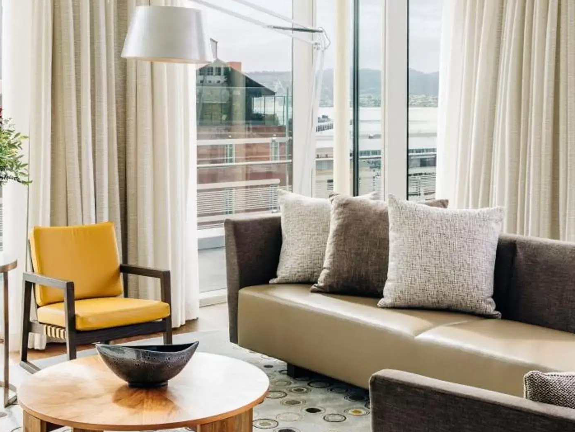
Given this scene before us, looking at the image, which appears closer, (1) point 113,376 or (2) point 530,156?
(1) point 113,376

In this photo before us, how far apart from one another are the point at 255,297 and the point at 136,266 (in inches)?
25.3

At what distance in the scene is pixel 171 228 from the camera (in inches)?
211

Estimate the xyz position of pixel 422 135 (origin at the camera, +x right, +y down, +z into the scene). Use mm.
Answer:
(931, -551, 5910)

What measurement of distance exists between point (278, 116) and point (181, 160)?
103 cm

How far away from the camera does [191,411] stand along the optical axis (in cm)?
274

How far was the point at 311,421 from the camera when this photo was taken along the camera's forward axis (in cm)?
365

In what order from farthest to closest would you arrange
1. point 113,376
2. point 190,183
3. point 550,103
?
point 190,183, point 550,103, point 113,376

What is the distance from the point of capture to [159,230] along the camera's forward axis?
5279mm

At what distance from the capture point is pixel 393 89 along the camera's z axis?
595cm

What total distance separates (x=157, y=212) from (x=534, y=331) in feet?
8.27

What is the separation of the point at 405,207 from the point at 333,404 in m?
0.93

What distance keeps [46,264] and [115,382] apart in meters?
1.36

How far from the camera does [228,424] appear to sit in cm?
282

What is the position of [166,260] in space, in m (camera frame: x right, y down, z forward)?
(-0.74, 0.27, 5.33)

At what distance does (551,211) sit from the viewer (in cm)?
465

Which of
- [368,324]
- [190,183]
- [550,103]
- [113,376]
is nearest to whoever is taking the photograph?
[113,376]

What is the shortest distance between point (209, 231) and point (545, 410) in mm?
4341

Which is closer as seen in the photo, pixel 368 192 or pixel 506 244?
pixel 506 244

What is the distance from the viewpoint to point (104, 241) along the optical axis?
4.44 meters

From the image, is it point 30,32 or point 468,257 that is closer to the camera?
point 468,257

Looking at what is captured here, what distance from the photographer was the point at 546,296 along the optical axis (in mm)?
3695

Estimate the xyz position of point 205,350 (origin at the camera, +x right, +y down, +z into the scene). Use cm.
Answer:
(-44, 72, 473)
